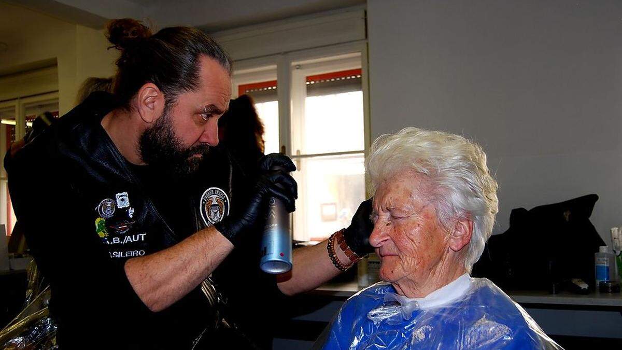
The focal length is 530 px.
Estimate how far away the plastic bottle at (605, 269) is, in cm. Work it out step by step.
Endpoints: (603, 246), (608, 292)
True size ~ 24.7 cm
Apparent size = sqrt((608 - 603)**2 + (292 - 246)**2) = 46 px
Distance = focal length * true size / apparent size = 530 * 24.7 / 46 = 284.6 cm
